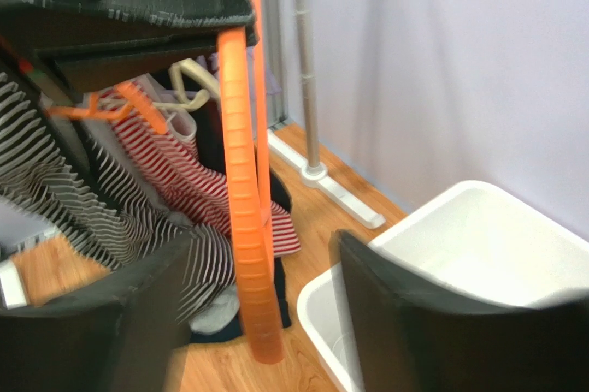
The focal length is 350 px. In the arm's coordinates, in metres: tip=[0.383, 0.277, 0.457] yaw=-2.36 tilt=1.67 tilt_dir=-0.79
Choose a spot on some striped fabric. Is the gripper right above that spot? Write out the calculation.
Striped fabric: at (190, 186)
Going straight down, the gripper lands: below the picture
Gap right in the picture ≈ -0.122 m
Gap up in the picture ≈ 0.266 m
Picture right, in the arm's axes = (cos(yaw), sin(yaw)) = (cos(-2.36), sin(-2.36)) = (-0.710, -0.704)
Picture up, in the arm's axes = (-sin(yaw), cos(yaw)) = (0.704, -0.710)
Move = gap right × picture right + gap up × picture up = -0.122 × (-0.710, -0.704) + 0.266 × (0.704, -0.710) = (0.274, -0.103) m
Goal = tip + move = (0.383, 0.277) + (0.274, -0.103) = (0.657, 0.174) m
Length of the move = √(0.274² + (-0.103)²) = 0.293 m
Lined up (within 0.02 m)? 0.293 ≥ 0.02, so no
